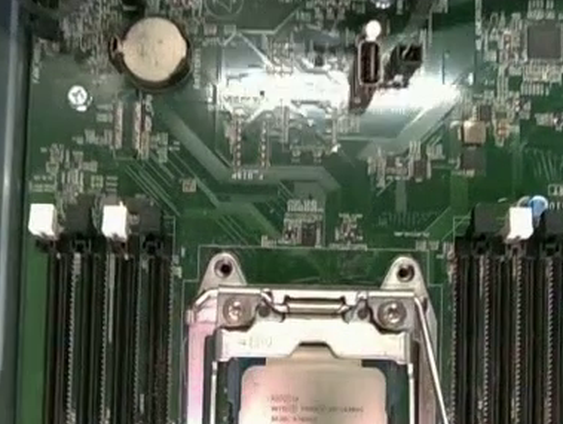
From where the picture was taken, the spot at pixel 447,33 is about 19.2 centimetres away.
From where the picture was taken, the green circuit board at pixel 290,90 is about 18.9 centimetres away.
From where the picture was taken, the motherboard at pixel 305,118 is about 18.8 centimetres away.
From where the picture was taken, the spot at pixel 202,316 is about 17.7 centimetres away.
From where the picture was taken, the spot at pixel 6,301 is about 17.5 centimetres away.
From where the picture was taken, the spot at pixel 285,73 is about 19.0 centimetres away.
